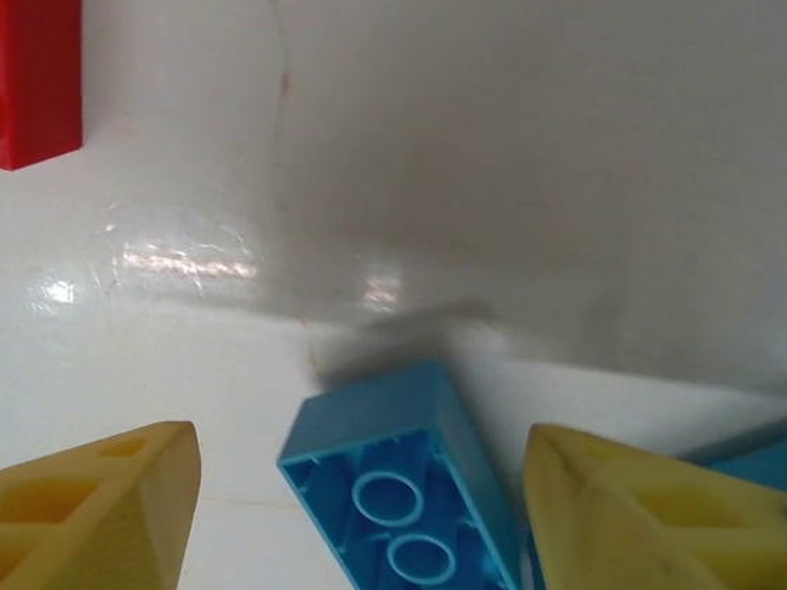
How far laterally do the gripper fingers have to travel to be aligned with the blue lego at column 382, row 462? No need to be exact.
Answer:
3 mm to the right, approximately.
